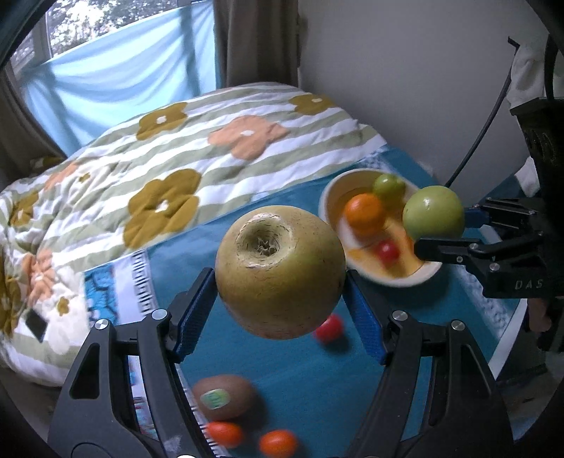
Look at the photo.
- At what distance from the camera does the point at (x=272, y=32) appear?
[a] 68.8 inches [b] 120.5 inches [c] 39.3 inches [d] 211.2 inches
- c
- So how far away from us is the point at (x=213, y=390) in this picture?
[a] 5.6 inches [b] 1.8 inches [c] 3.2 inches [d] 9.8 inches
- a
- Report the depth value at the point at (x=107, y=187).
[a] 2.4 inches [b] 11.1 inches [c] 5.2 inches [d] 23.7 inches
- d
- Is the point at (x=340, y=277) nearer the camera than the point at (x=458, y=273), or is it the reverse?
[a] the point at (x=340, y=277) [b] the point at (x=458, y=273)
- a
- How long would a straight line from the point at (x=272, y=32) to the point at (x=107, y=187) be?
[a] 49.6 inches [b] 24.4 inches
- a
